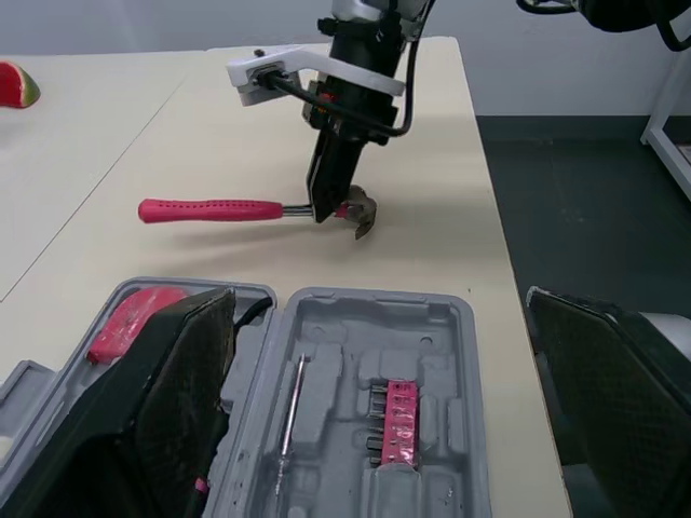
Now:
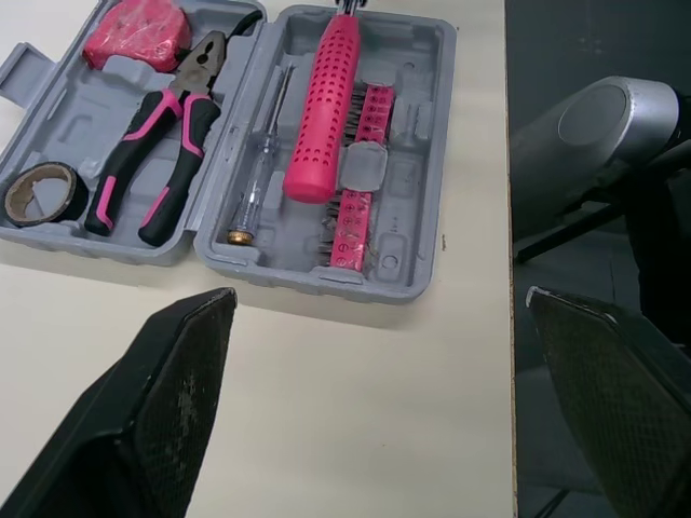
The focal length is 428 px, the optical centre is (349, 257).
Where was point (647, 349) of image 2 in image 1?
on the gripper
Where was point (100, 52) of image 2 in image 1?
[106, 353]
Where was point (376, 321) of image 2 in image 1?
out of view
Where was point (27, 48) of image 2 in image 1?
[29, 365]
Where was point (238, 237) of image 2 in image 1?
out of view
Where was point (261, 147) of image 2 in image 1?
[275, 473]
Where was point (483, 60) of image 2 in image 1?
[503, 329]
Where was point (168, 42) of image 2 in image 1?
hidden
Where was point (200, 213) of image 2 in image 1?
out of view
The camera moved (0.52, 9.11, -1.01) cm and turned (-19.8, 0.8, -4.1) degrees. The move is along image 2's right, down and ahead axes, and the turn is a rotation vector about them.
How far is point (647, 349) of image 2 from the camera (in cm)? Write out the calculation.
In image 1: it moves with the camera, so can't triangulate
Depth ≈ 6.6 cm
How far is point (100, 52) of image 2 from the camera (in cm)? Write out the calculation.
In image 1: (106, 353)
Lens distortion: small
Without the rotation = (106, 353) rotated by (19.8, -0.8, 4.1) degrees = (100, 186)
Disparity in y = 186 − 52 = 134 px
Pixels from centre = 186 − 257 = -71 px
Depth = (focal length × move down − pixels from centre × move ahead) / disparity = (428 × 9.11 − (-71) × (-1.01)) / 134 = (3899.08 − 71.71) / 134 = 3827.37 / 134 = 28.6 cm
